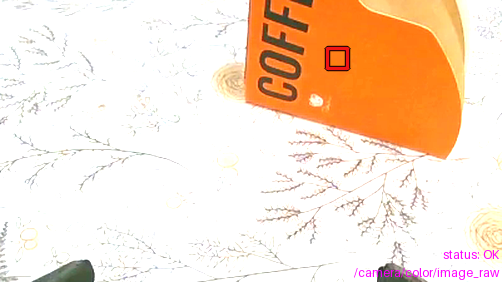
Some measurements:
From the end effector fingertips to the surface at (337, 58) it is 151 millimeters.
